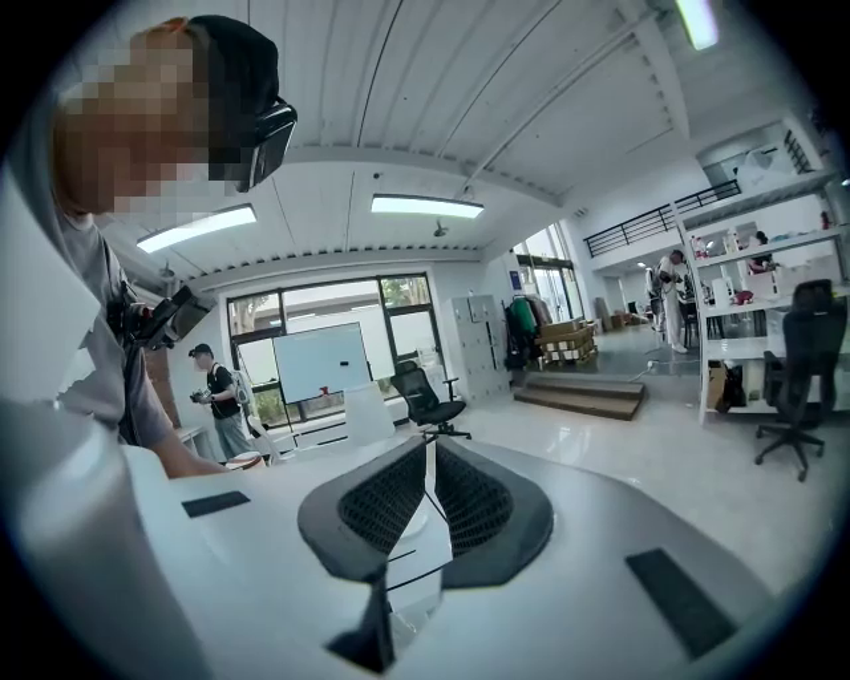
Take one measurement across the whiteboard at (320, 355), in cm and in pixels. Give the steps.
Physical size ≈ 84.4 cm
Edges: (314, 329), (329, 392)
Apparent size = sqrt((329 - 314)^2 + (392 - 329)^2) = 65 px
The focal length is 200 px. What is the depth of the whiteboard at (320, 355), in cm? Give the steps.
Depth = focal length * physical size / apparent size = 200 * 84.4 / 65 = 259.7 cm
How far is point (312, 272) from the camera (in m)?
2.89
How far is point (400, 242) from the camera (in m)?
3.04
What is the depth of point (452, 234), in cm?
310.3
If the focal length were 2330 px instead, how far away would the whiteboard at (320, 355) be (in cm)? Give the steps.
Depth = focal length * physical size / apparent size = 2330 * 84.4 / 65 = 3025.4 cm
